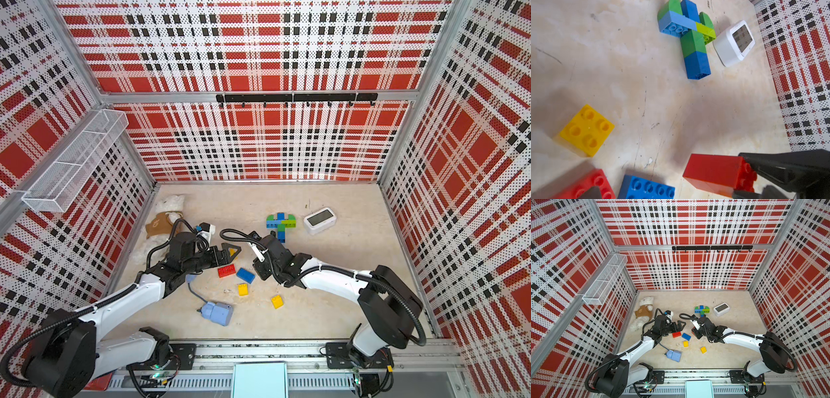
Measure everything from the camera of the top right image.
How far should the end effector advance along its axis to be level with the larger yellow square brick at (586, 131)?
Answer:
About 52 mm.
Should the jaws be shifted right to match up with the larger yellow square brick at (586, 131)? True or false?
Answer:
False.
